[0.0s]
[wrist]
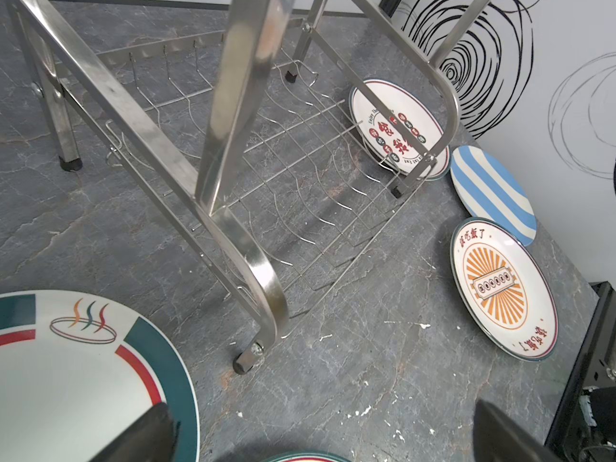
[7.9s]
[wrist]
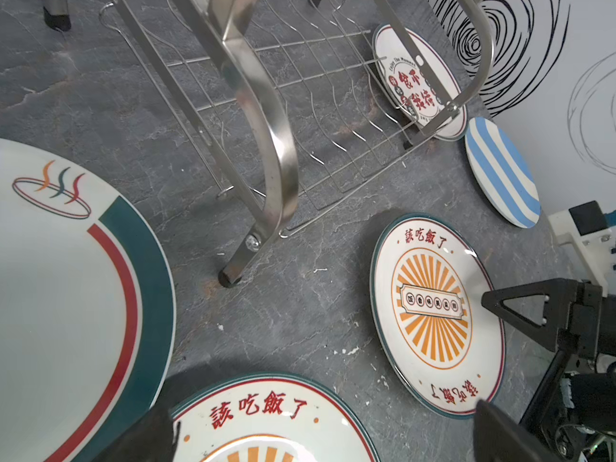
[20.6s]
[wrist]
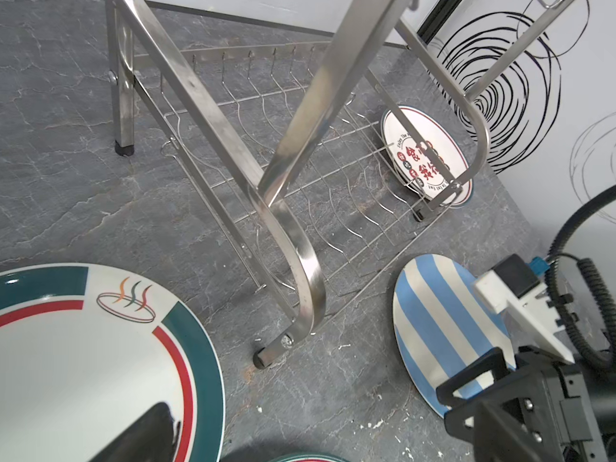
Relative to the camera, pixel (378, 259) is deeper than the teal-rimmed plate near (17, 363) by 18.7 cm.
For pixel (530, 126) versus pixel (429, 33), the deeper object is pixel (429, 33).
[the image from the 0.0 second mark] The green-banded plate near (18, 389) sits 21.8 cm from the camera.
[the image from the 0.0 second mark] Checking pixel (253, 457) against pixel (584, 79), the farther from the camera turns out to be pixel (584, 79).
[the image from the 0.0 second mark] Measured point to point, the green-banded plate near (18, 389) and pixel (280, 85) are 41.8 cm apart.
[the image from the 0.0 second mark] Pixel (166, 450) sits 9.2 cm from the camera.
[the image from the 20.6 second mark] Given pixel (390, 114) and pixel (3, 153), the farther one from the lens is pixel (390, 114).
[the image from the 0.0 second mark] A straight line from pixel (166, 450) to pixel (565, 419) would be 51.2 cm long.
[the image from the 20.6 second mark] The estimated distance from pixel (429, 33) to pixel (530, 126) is 31.3 cm.
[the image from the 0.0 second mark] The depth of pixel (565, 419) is 39.7 cm.
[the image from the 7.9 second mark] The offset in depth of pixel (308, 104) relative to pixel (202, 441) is 17.0 cm.
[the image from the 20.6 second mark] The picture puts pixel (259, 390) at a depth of 27.6 cm.
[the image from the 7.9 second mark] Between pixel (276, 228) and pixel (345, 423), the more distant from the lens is pixel (345, 423).
